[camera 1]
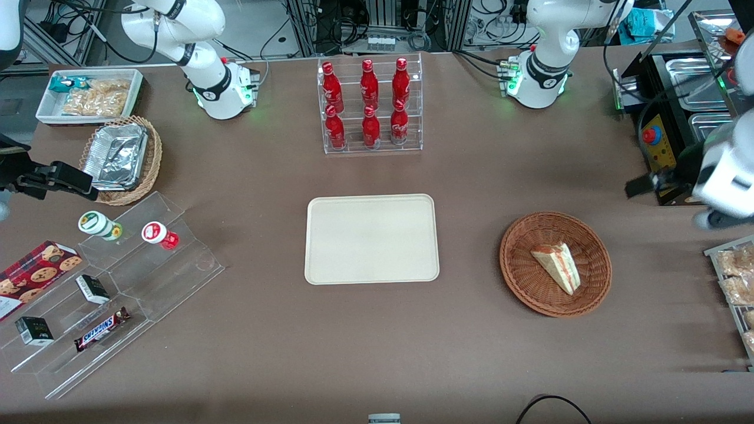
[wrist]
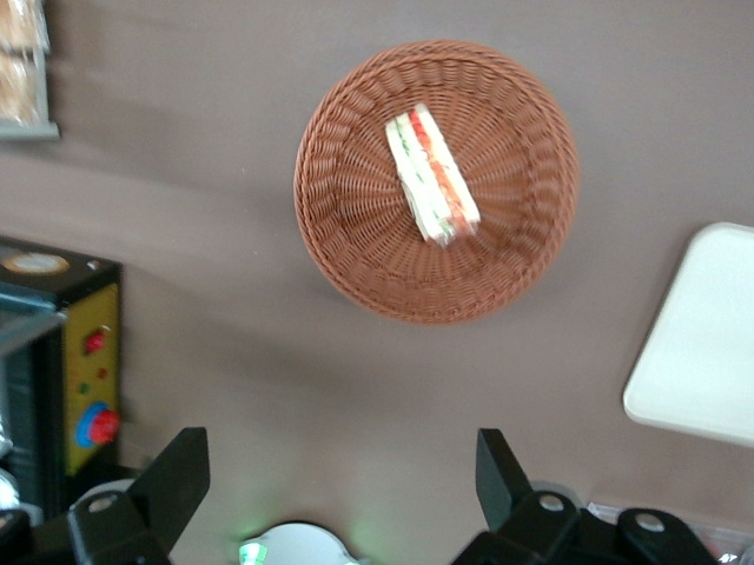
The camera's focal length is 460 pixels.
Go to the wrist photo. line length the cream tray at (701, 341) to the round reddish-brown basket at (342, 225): 46.7 cm
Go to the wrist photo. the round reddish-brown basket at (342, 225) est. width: 29.1 cm
